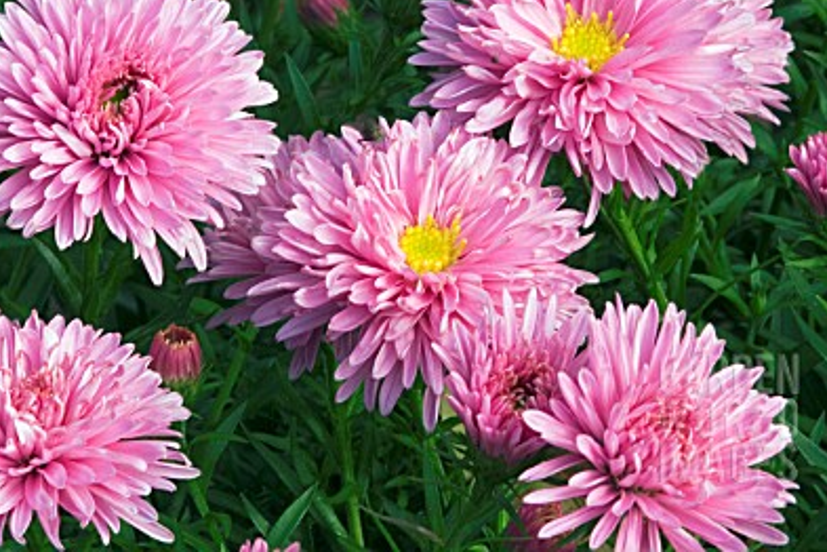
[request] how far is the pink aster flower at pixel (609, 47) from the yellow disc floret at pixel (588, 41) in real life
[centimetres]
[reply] 0.3 centimetres
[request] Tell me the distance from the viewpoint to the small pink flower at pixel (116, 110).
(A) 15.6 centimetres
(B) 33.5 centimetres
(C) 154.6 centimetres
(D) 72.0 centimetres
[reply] B
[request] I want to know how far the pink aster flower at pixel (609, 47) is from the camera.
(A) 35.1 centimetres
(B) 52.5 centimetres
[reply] A
